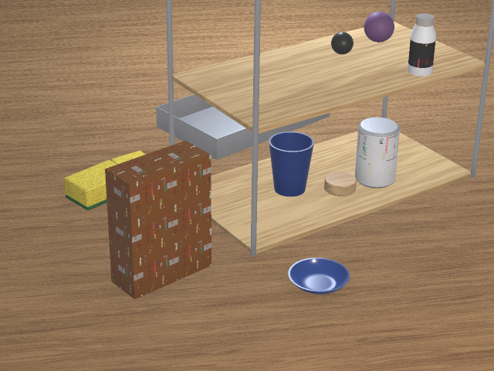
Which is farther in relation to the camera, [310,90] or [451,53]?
[451,53]

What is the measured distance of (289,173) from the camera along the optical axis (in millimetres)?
1891

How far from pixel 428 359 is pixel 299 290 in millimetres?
244

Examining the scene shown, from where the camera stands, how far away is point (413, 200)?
6.330 ft

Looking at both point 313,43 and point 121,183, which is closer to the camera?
point 121,183

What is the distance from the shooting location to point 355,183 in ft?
6.327

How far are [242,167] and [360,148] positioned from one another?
22.9 centimetres

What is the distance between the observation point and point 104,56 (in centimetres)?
250.9

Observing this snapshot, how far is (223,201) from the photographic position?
1.904 metres

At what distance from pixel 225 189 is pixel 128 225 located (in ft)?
1.237

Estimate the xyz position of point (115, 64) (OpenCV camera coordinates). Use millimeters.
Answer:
(-300, -275, 2465)

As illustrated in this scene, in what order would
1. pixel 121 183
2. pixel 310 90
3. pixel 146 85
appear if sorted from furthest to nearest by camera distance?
pixel 146 85 → pixel 310 90 → pixel 121 183

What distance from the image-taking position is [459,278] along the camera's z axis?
1711 millimetres

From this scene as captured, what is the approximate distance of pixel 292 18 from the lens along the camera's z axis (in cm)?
274.2

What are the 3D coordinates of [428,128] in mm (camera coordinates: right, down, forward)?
(366, -115, 2189)

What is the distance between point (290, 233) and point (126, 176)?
356mm

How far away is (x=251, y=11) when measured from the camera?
2789 millimetres
